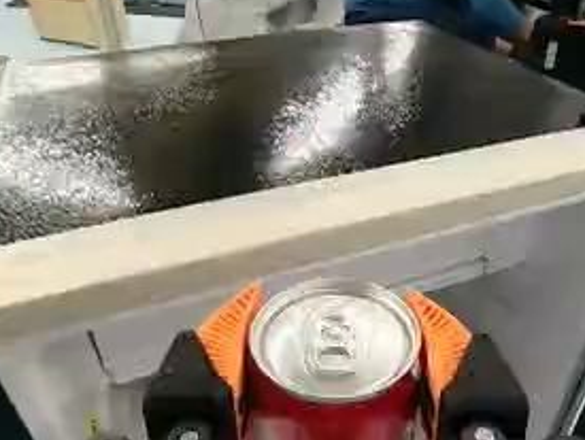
| the spot at (205, 390) depth (metres) | 0.133 |
| the spot at (232, 222) distance from the spot at (235, 111) (metres) | 0.151 |
| the spot at (175, 404) depth estimate (metres) | 0.131 |
| line length the spot at (175, 404) to the spot at (581, 79) (metres) | 1.659 |
